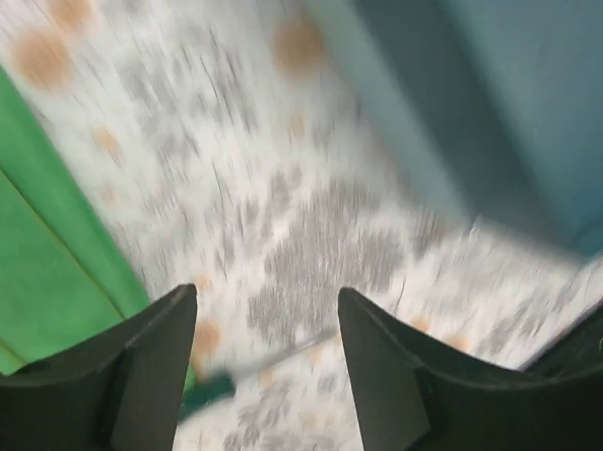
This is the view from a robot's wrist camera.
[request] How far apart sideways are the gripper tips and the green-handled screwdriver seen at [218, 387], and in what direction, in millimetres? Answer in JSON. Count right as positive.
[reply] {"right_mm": -44}
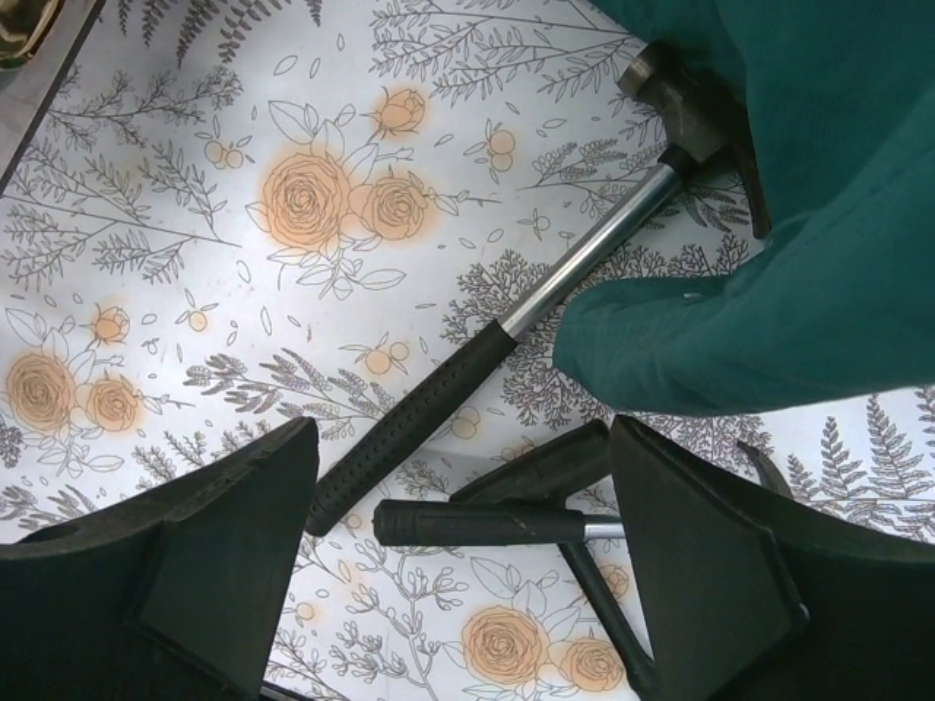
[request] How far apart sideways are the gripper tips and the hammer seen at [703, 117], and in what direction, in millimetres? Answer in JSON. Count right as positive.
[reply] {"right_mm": 85}
